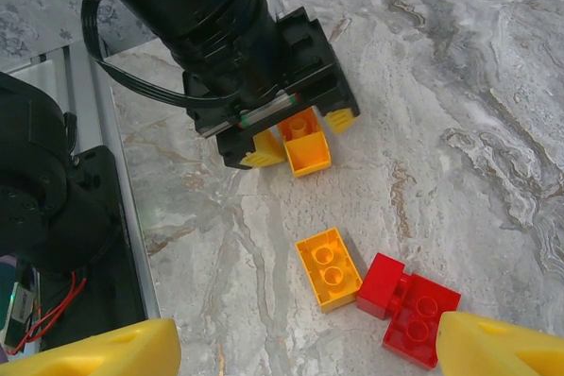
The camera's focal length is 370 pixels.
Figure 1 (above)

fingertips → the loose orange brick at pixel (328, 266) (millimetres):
159
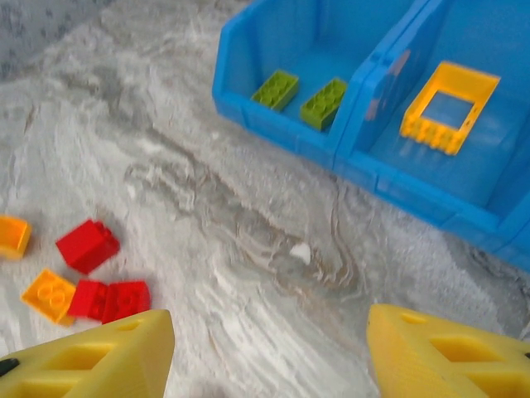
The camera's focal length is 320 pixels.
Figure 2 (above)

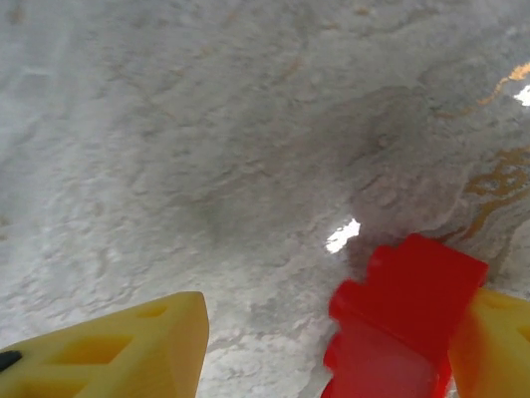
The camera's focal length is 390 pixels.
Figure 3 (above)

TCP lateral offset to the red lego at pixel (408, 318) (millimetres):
18 to the right
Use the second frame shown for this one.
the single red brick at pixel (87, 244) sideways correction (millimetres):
166 to the left
